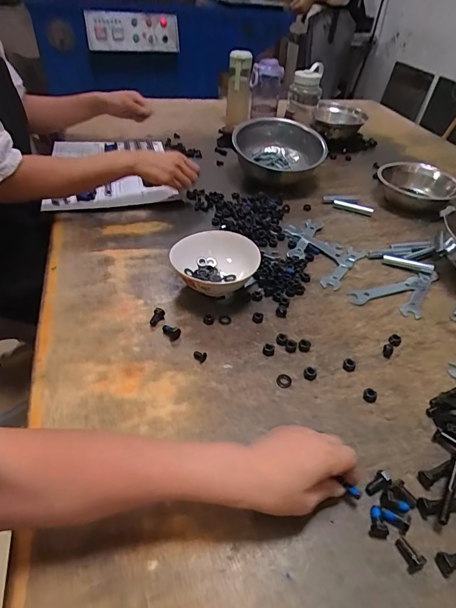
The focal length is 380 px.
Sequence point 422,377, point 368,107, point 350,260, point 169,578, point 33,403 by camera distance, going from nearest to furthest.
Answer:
point 169,578 < point 33,403 < point 422,377 < point 350,260 < point 368,107

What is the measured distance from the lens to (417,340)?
0.58m

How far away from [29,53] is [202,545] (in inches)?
88.90

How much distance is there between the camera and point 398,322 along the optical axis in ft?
2.00

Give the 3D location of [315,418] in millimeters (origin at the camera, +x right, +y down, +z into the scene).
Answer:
(106, 138, 460)

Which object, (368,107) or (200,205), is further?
(368,107)

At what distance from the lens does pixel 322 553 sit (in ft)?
1.17

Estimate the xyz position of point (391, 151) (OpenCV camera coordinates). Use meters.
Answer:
(0.554, -0.519, 1.290)

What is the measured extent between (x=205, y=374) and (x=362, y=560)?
0.26 meters

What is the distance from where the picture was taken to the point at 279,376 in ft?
1.65

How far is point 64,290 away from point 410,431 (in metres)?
0.53

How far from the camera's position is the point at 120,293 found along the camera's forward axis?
609mm

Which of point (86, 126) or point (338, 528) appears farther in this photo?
point (86, 126)

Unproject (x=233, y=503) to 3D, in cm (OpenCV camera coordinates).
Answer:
(0.5, 16.8, 32.0)

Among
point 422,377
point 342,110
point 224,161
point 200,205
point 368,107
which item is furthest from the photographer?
point 368,107

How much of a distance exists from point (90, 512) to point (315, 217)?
2.377 feet

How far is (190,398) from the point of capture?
46.8 cm

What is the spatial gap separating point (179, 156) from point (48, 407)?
0.53 metres

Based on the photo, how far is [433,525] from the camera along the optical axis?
0.38m

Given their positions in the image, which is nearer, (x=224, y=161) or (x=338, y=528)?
(x=338, y=528)

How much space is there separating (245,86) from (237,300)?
981mm

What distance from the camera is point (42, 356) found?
0.50m

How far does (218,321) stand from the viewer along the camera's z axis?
1.881 ft
